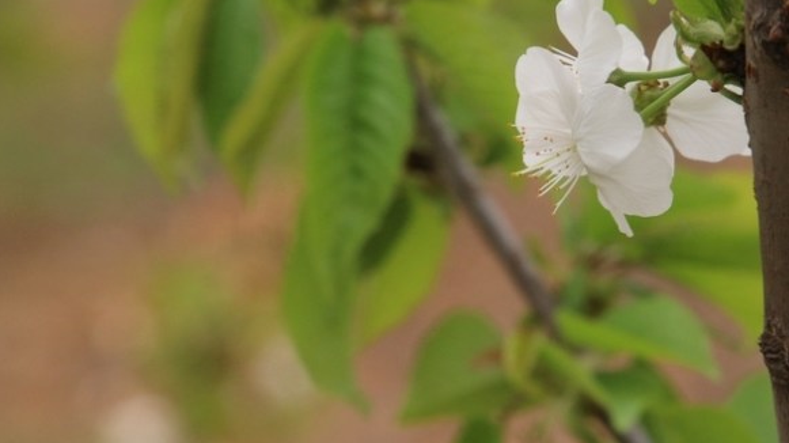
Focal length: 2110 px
Compare the depth of the white flower petal at pixel (638, 181) and the thin twig. Which is farther?
Answer: The thin twig.
Compare the depth of the white blossom at pixel (700, 113) and the green leaf at pixel (356, 133). Which is farther?
Answer: The green leaf.
The green leaf at pixel (356, 133) width?
Answer: 2.2 centimetres.
What would you say the width of the white flower petal at pixel (638, 181) is?
Answer: 1.4 centimetres.
